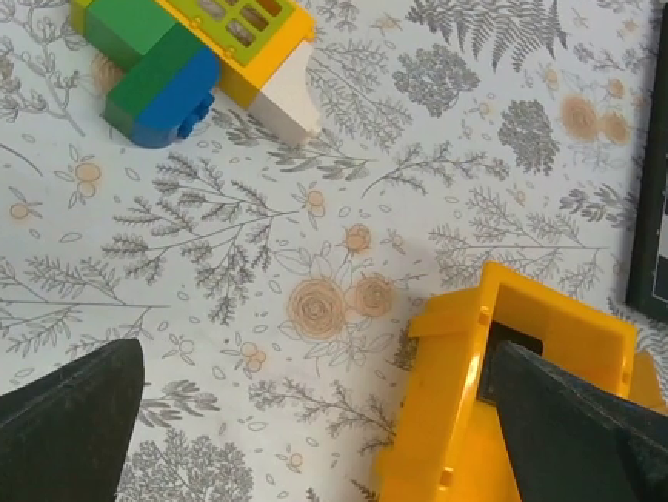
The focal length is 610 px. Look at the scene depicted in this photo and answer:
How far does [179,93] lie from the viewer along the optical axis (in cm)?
34.0

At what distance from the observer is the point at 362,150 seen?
0.417 metres

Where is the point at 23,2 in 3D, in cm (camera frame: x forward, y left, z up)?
(34.7, 17.8, 14.2)

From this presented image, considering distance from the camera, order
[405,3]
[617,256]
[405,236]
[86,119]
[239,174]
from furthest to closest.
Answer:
[617,256], [405,3], [405,236], [239,174], [86,119]

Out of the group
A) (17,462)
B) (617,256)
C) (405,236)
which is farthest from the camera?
(617,256)

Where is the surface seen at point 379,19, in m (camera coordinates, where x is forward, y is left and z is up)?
(0.445, -0.033, 0.167)

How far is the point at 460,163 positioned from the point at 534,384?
0.343 m

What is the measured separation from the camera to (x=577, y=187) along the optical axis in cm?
49.1

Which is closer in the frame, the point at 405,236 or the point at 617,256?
the point at 405,236

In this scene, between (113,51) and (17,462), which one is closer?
(17,462)

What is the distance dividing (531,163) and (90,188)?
1.064 ft

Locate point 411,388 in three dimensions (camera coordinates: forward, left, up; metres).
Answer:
(0.382, -0.050, -0.088)

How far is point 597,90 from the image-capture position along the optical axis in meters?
0.523

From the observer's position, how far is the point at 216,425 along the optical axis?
0.341 meters

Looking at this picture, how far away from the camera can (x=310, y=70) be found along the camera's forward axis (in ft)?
1.357

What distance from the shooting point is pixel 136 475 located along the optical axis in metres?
0.319

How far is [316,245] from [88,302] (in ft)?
0.465

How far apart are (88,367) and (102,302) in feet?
0.743

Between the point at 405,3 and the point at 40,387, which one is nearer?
the point at 40,387

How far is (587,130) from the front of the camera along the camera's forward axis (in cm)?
50.9

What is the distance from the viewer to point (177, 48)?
34.4 cm

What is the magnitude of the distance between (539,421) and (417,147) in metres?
0.336

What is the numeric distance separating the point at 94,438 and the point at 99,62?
29.6 cm
